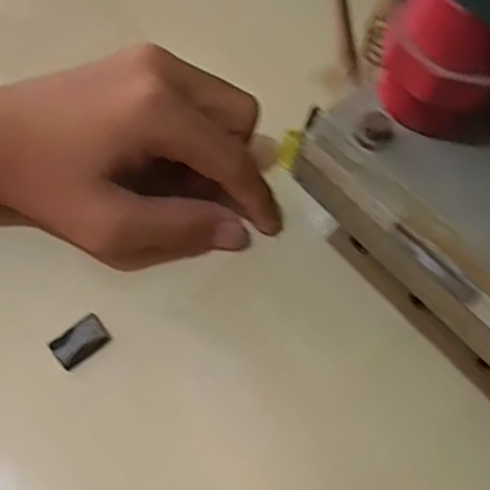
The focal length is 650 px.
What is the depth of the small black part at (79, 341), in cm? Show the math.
Endpoints: (56, 359), (103, 324)
Actual size ≈ 2.4 cm
Size in pixels = √((103 − 56)² + (359 − 324)²) = 59 px
Depth = focal length × actual size ÷ size in pixels = 650 × 2.4 ÷ 59 = 26.4 cm
